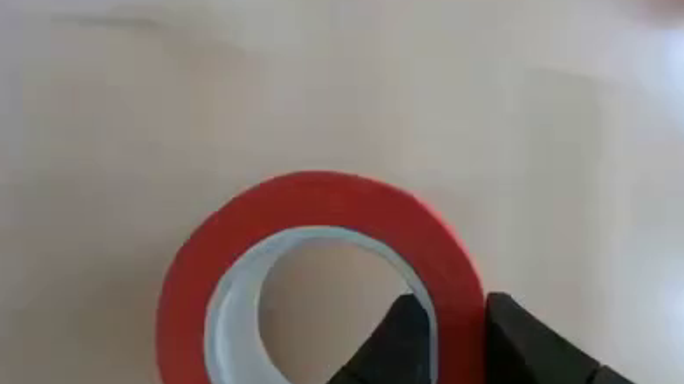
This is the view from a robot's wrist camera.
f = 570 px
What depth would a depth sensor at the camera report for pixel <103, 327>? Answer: 0.129 meters.
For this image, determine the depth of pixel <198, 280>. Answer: 0.106 meters.
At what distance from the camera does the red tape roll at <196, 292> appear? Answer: 0.106 meters.
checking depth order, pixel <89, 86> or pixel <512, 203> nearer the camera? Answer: Pixel <89, 86>.
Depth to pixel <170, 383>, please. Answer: 0.107 meters.
